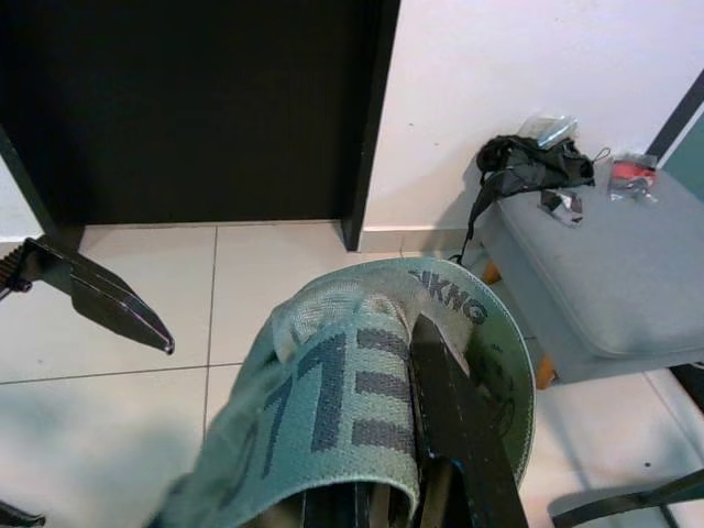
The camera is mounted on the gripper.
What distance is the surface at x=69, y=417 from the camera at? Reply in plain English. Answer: Approximately 87.1 centimeters.
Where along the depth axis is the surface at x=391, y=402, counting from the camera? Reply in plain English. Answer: Roughly 7.0 centimeters from the viewpoint.
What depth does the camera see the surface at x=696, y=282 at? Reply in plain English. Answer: Roughly 82.9 centimeters from the viewpoint.
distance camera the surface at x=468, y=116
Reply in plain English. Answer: Its depth is about 100.2 centimeters.
